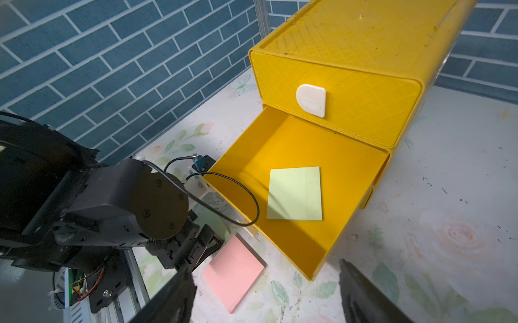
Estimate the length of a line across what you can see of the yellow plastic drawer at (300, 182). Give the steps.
Actual size ~ 19.1 cm
Edges: (237, 139), (350, 217)
Apparent size = sqrt((350 - 237)**2 + (217 - 139)**2) = 137 px
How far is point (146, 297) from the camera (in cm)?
31.6
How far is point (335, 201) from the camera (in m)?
0.251
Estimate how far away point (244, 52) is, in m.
0.715
